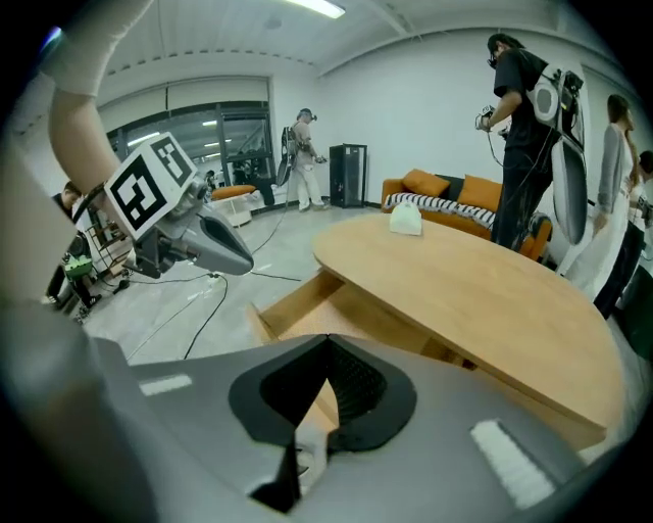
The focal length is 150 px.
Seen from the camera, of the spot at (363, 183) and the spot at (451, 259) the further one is the spot at (363, 183).
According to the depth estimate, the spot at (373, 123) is 6 ft from the camera.
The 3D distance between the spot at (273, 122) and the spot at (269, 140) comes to 1 ft.
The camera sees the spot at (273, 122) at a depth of 7 ft.
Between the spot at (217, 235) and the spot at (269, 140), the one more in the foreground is the spot at (217, 235).
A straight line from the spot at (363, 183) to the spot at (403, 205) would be 8 ft long.
